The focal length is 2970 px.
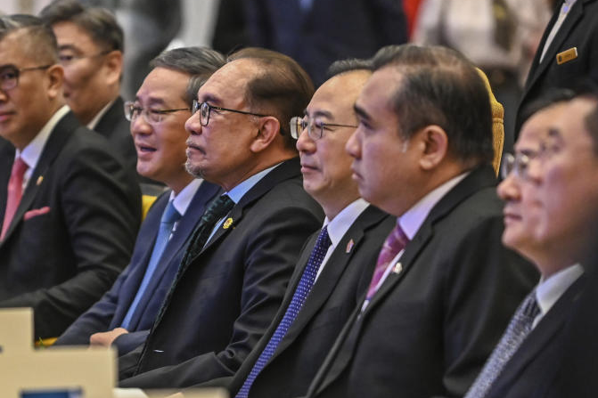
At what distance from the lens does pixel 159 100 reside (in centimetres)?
870

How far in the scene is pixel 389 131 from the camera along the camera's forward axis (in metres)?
5.85

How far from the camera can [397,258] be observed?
574cm

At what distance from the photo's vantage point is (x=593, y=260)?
4565 mm

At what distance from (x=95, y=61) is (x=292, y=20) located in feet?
13.1

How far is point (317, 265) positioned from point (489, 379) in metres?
1.56

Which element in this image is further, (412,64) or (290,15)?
(290,15)

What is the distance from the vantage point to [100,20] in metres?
11.5

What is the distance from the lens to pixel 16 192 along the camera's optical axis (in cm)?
1011

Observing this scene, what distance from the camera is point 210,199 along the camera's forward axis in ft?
27.3

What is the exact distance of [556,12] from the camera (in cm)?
883

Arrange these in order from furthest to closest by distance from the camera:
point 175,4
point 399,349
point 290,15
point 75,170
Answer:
1. point 175,4
2. point 290,15
3. point 75,170
4. point 399,349

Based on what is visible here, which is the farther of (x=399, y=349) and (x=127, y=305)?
(x=127, y=305)

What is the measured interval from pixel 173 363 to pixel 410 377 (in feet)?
6.19

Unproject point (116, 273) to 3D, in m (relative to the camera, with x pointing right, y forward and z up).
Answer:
(-0.57, 9.26, -0.23)

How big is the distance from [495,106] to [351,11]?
808 cm

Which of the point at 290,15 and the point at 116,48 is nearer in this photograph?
the point at 116,48

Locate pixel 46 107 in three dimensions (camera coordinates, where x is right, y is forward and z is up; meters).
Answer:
(-0.86, 10.11, 0.31)

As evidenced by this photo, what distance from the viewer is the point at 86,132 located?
976cm

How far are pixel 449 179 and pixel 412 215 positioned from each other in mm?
101

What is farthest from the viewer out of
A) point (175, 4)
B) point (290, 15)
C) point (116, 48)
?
point (175, 4)

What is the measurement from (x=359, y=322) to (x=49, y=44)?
493 centimetres

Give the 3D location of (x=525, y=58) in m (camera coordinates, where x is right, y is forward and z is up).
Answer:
(1.29, 16.94, 0.80)
